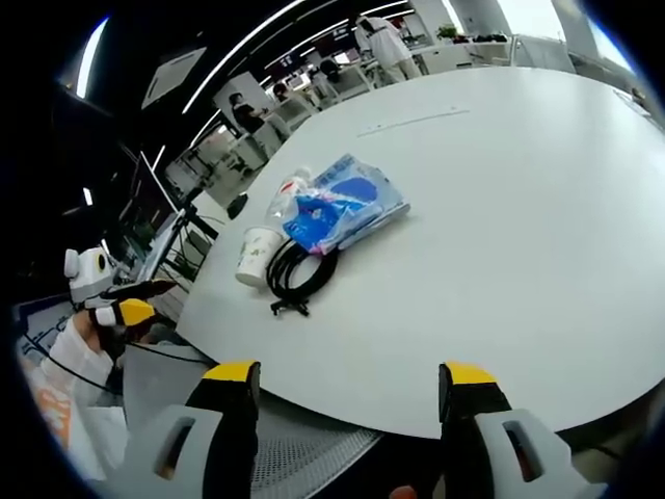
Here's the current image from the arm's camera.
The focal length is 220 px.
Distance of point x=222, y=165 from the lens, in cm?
396.3 cm
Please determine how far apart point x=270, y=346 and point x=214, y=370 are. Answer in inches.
7.3 in
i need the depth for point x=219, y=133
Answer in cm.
392.6 cm
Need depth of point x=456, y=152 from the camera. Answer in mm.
293 mm
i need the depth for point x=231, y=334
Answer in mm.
313 mm
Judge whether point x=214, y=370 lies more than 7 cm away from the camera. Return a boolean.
True
